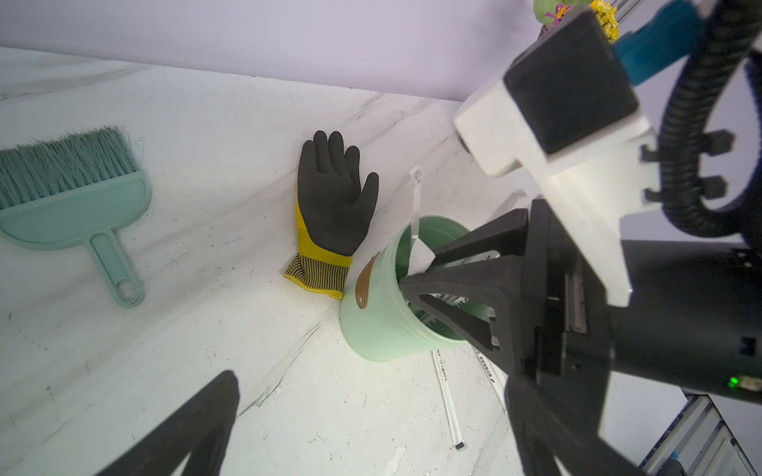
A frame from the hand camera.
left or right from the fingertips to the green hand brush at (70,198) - Left
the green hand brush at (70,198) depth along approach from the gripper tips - 19.1 centimetres
